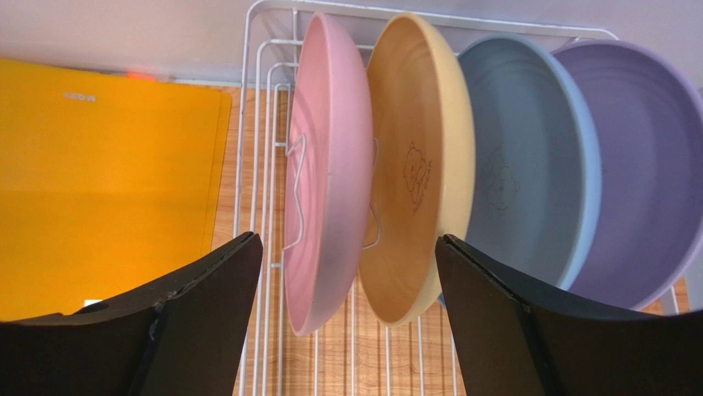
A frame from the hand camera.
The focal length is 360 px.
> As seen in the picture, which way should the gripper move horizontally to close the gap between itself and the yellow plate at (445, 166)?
Right.
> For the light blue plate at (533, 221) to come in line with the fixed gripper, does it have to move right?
No.
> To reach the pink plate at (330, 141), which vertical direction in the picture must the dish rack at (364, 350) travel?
Up.
